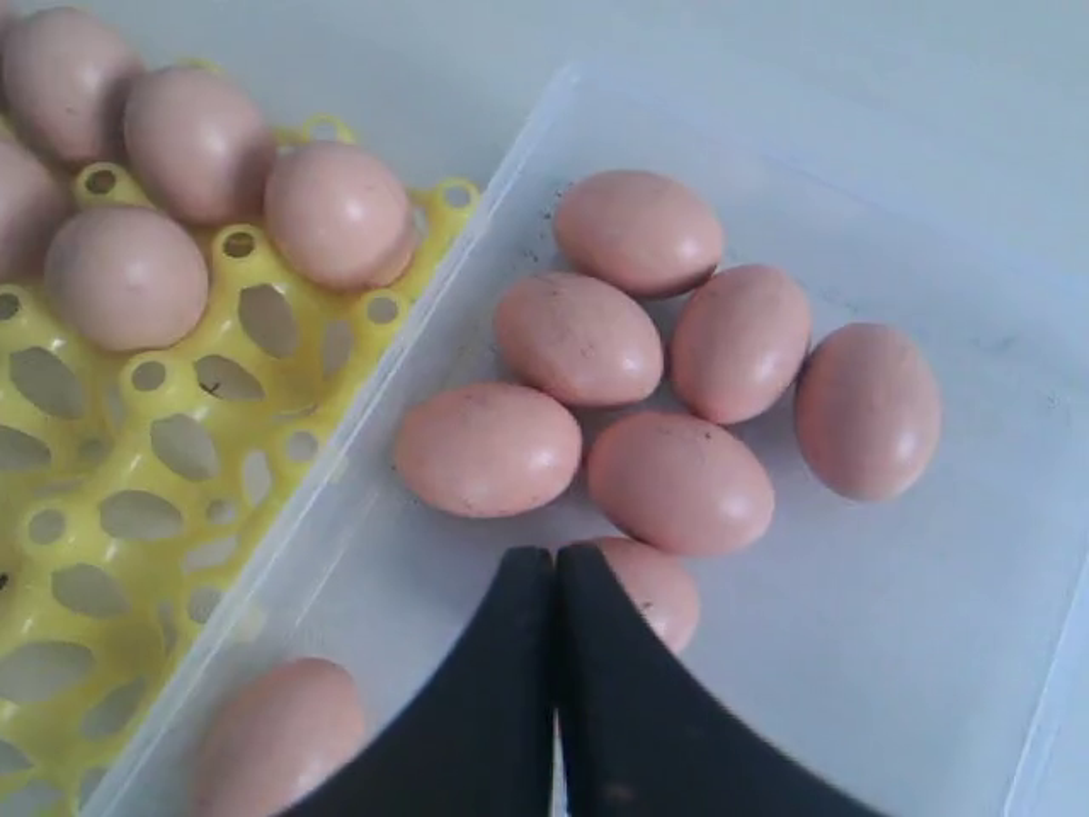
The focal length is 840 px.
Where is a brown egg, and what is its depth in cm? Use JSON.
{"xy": [868, 404], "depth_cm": 25.0}
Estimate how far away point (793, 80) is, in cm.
34.4
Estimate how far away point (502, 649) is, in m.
0.09
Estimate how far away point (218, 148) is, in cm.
25.4
